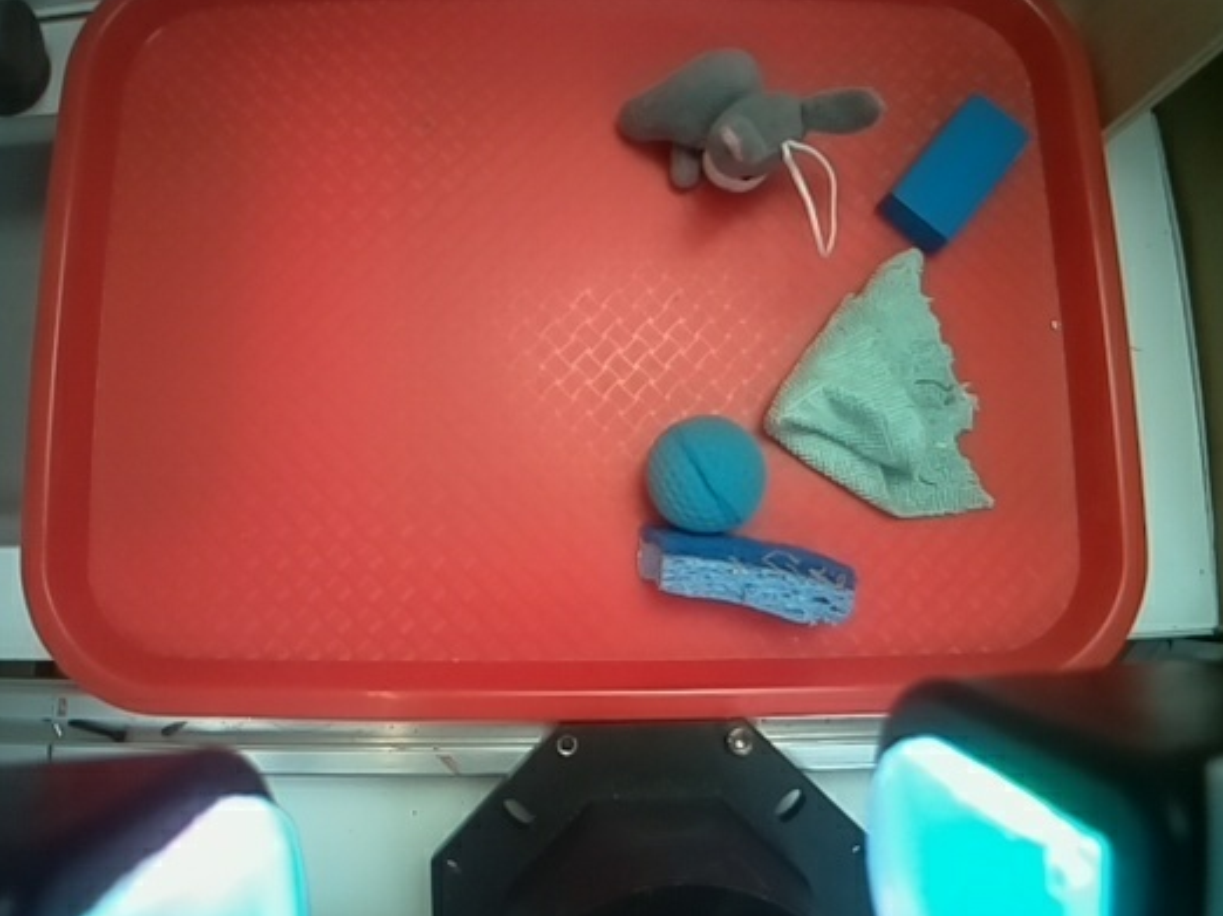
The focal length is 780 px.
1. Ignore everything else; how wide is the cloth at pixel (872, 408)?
approx. 7.1 centimeters
